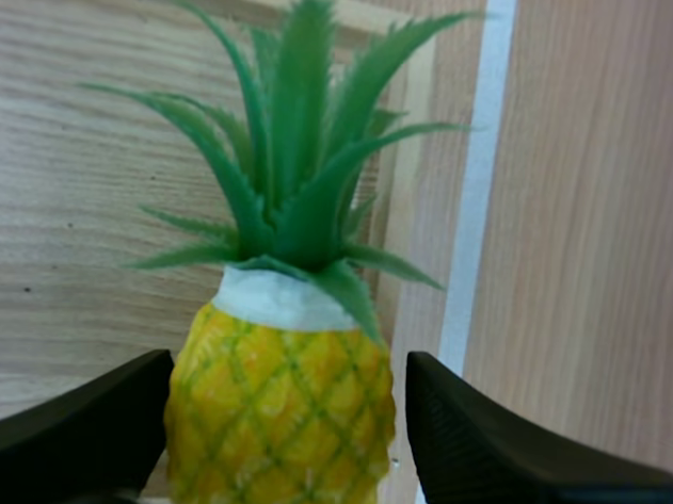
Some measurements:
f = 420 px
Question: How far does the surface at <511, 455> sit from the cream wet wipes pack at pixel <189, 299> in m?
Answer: Not in the image.

